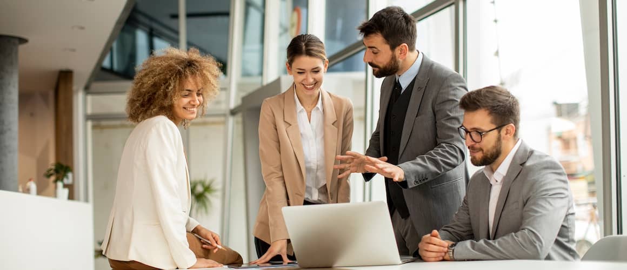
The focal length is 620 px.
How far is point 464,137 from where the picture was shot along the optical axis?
93.0 inches

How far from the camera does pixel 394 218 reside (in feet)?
9.03

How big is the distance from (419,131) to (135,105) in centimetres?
116

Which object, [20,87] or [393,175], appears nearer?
[393,175]

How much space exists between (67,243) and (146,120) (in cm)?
455

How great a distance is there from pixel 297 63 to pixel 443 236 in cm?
100

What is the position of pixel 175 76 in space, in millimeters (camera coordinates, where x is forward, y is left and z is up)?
(2480, 554, 233)

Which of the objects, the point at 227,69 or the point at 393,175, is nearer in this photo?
the point at 393,175

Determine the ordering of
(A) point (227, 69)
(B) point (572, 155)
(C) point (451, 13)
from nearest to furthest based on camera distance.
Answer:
1. (B) point (572, 155)
2. (C) point (451, 13)
3. (A) point (227, 69)

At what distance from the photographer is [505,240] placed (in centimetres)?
200

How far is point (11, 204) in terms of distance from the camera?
4.32 metres

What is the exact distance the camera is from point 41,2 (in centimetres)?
682

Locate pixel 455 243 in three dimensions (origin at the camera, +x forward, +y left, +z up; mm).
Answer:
(2172, -500, -382)

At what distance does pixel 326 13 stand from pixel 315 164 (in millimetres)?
3935

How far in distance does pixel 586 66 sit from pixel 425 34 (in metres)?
1.72

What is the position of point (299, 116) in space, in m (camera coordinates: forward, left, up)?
(2.90, 0.06, 0.09)

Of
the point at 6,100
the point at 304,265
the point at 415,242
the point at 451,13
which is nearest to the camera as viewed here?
the point at 304,265

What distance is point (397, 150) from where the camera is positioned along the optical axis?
2703mm

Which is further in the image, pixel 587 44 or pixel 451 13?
pixel 451 13

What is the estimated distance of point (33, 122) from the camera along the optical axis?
12.1 metres

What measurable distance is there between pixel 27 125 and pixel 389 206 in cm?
1099

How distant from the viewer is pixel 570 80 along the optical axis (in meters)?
3.35

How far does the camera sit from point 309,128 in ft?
9.47
